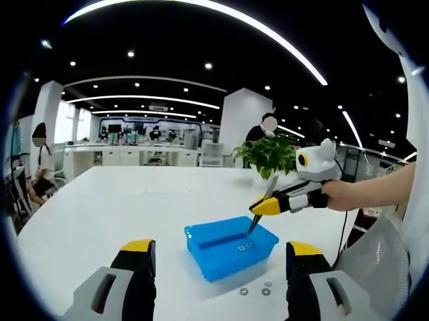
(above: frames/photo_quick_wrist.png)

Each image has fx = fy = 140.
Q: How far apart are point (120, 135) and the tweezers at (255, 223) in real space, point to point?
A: around 224.0 inches
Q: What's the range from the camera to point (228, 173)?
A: around 44.3 inches
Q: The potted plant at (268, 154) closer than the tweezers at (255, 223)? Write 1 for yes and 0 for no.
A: 0
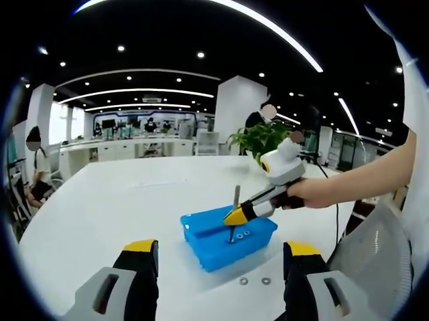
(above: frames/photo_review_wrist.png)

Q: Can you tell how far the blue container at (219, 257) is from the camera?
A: around 7.6 inches
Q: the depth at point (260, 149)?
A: around 29.5 inches
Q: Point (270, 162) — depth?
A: around 9.7 inches
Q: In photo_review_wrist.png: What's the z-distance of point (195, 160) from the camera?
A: around 41.3 inches
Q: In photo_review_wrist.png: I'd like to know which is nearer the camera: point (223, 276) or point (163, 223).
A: point (223, 276)
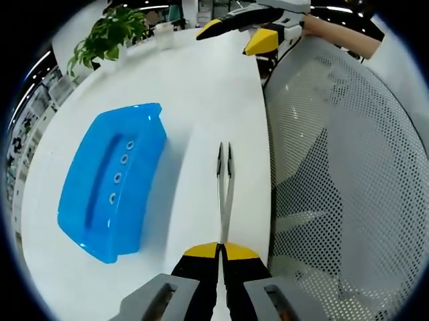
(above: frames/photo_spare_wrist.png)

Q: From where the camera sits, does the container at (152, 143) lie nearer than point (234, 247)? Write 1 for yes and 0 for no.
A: 0
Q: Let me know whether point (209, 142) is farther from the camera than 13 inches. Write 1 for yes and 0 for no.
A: 0
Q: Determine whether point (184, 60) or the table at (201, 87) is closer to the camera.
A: the table at (201, 87)
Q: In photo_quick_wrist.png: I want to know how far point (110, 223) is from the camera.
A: around 11.0 inches
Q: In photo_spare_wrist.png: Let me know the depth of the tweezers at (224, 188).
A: around 6.0 inches
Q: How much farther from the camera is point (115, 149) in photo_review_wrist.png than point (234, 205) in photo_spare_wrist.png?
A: 72.9 inches
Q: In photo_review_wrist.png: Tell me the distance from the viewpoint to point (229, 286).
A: around 6.9 inches
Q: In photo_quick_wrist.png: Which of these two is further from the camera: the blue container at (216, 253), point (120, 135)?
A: point (120, 135)
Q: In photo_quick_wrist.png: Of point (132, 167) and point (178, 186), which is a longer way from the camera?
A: point (132, 167)
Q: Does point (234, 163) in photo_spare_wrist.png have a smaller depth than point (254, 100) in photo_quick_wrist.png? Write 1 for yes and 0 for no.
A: 1
